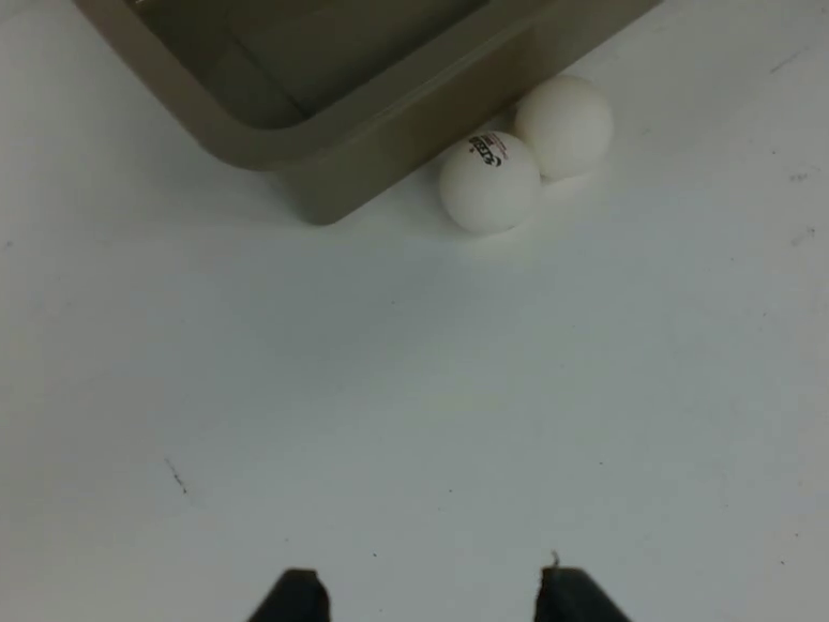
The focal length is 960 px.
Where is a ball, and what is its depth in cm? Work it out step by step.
Position in the image: (562, 124)
Edge pixels: (540, 84), (593, 167)
Size in pixels = √((593 − 540)² + (167 − 84)²) = 98 px
Physical size ≈ 4.0 cm
Distance from the camera = focal length × physical size / size in pixels = 960 × 4.0 / 98 = 39.2 cm
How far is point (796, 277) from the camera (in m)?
0.383
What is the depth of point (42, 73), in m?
0.460
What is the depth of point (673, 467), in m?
0.353
